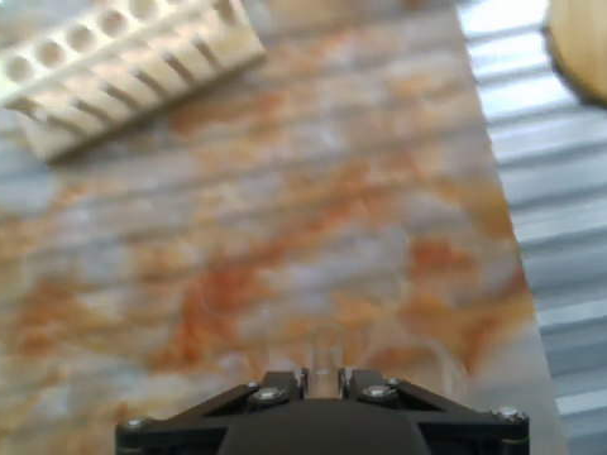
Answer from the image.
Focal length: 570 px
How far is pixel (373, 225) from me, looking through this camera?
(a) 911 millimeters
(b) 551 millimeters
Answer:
b
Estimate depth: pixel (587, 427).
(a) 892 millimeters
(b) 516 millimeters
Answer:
b
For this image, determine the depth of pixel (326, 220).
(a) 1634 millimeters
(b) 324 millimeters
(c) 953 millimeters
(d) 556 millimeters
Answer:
d
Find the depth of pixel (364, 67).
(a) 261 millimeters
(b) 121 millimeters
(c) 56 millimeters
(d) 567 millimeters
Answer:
d
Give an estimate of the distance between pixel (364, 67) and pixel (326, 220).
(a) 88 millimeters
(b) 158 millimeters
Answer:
b
